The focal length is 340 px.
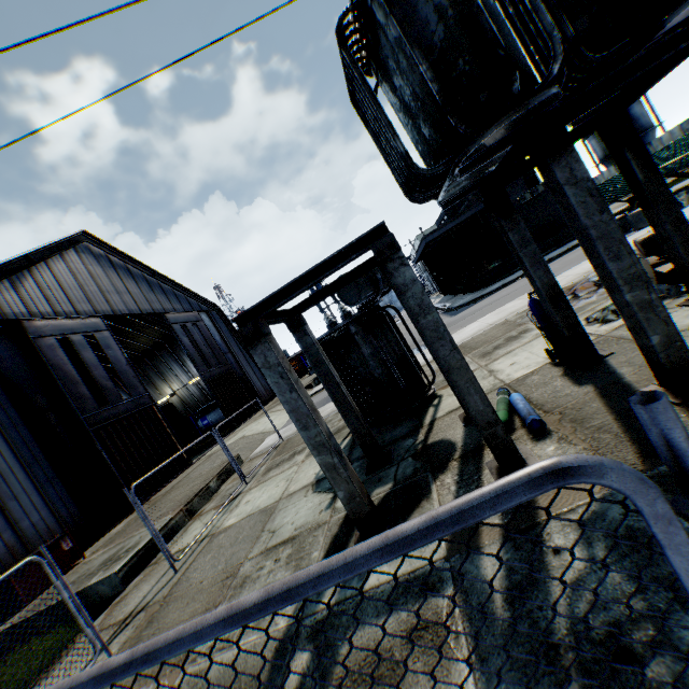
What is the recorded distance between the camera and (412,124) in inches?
219

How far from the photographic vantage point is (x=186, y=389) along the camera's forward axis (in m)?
37.3

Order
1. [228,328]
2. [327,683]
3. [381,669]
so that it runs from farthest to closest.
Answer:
[228,328] > [381,669] > [327,683]

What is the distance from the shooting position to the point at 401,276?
14.4 feet

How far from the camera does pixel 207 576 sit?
21.9 feet

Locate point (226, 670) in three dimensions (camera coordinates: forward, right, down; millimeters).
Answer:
(4047, -1385, 3826)

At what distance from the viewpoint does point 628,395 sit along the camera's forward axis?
4.66m

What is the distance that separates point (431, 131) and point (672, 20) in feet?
8.73

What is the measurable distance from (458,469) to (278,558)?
11.0ft

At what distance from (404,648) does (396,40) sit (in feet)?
22.1

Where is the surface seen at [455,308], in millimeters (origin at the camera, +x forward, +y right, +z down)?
(26672, 8627, -2792)

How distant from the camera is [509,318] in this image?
12805 millimetres

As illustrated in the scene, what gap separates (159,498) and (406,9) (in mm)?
18170

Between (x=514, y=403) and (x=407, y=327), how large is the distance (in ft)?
12.6

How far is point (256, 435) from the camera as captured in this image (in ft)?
64.4

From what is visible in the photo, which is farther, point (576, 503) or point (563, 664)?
point (576, 503)

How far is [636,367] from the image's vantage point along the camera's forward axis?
17.0ft

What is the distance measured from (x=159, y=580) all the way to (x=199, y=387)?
103ft

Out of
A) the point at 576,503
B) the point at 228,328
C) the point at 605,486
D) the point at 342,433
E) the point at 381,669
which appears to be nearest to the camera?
the point at 605,486

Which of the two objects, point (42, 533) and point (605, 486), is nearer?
point (605, 486)

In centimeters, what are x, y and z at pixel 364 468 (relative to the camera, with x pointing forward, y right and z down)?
(729, 42, 263)

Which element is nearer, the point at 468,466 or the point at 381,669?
the point at 381,669

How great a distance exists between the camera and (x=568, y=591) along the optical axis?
2758 mm
